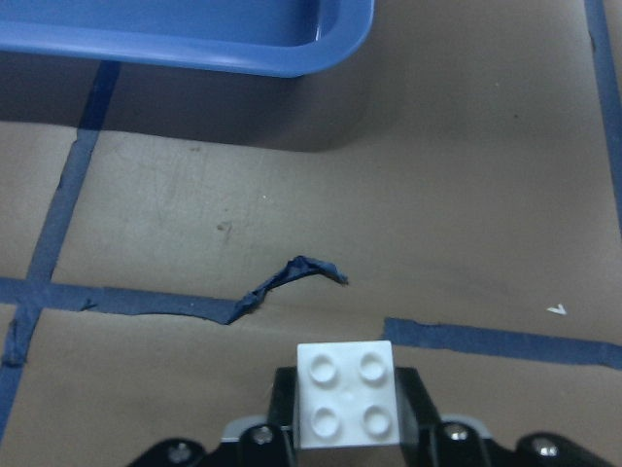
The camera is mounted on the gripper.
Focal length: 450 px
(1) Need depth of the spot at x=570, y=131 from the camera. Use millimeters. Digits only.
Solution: 210
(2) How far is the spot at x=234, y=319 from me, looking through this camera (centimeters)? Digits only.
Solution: 17.3
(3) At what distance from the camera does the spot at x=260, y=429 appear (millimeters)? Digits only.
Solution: 114
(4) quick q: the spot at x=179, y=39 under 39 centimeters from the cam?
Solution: Yes
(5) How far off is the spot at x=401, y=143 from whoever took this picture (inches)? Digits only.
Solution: 8.0
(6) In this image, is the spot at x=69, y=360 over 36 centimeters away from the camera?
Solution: No
